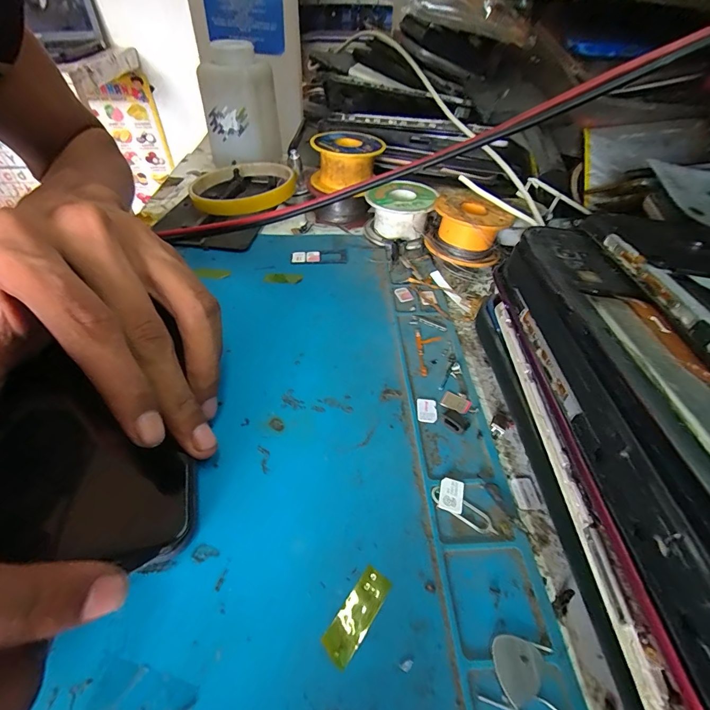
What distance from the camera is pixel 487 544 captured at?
0.430ft

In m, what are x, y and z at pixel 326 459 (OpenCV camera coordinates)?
(-0.012, 0.043, 0.153)

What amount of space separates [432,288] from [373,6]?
264.7cm

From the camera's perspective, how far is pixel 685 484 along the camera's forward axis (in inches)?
3.01

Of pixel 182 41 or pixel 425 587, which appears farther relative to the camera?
pixel 182 41

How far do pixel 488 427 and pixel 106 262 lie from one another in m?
0.166

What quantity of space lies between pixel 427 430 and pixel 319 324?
0.088m

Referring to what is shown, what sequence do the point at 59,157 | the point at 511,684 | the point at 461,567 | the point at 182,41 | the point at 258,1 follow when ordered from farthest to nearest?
the point at 182,41 → the point at 258,1 → the point at 59,157 → the point at 461,567 → the point at 511,684

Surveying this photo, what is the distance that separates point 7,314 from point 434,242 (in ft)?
0.749

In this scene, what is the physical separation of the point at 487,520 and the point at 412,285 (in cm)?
14.6

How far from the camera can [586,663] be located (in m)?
0.111

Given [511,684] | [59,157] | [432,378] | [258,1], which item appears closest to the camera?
[511,684]

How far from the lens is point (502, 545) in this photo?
0.131m

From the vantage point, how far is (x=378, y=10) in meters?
2.038

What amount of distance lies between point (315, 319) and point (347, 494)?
0.107 meters

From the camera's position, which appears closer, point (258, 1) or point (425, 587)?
point (425, 587)

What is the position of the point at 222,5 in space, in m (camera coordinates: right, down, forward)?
(-0.117, -0.308, 0.327)

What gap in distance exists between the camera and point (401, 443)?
15.8 centimetres

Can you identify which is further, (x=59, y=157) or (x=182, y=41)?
(x=182, y=41)

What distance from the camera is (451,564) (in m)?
0.126

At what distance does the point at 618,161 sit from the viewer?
0.267 meters

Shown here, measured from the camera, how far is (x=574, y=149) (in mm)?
293

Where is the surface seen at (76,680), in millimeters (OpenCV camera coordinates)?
(-78, 91, 103)
